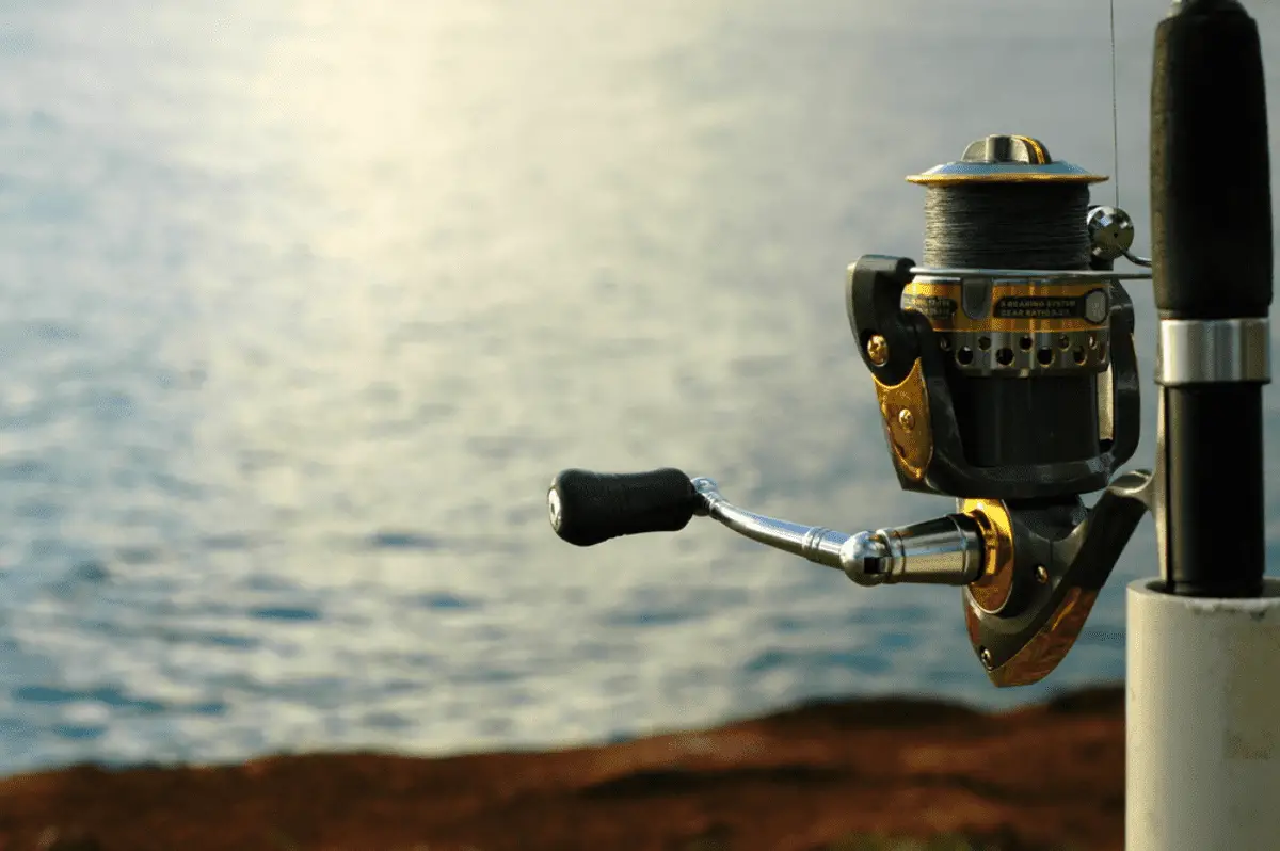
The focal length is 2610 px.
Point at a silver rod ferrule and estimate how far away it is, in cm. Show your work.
Position in the image: (1214, 351)
Opposite edges: (1156, 353), (1269, 348)
Size in pixels = √((1269 − 1156)² + (353 − 348)²) = 113 px
Physical size ≈ 2.3 cm
Distance = focal length × physical size / size in pixels = 2610 × 2.3 / 113 = 53.1 cm
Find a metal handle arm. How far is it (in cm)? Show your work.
Position in the image: (862, 549)
Opposite edges: (696, 511), (981, 562)
Size in pixels = √((981 − 696)² + (562 − 511)²) = 290 px
Physical size ≈ 7.1 cm
Distance = focal length × physical size / size in pixels = 2610 × 7.1 / 290 = 63.9 cm
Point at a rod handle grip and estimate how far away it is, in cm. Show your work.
Position in the image: (619, 504)
Opposite edges: (548, 510), (700, 498)
Size in pixels = √((700 − 548)² + (510 − 498)²) = 152 px
Physical size ≈ 4.1 cm
Distance = focal length × physical size / size in pixels = 2610 × 4.1 / 152 = 70.4 cm
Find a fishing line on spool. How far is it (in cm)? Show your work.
Position in the image: (1006, 225)
Opposite edges: (924, 224), (1087, 226)
Size in pixels = √((1087 − 924)² + (226 − 224)²) = 163 px
Physical size ≈ 4.0 cm
Distance = focal length × physical size / size in pixels = 2610 × 4.0 / 163 = 64.0 cm
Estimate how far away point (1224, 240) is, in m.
0.534
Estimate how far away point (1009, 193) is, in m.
0.637
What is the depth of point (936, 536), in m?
0.635
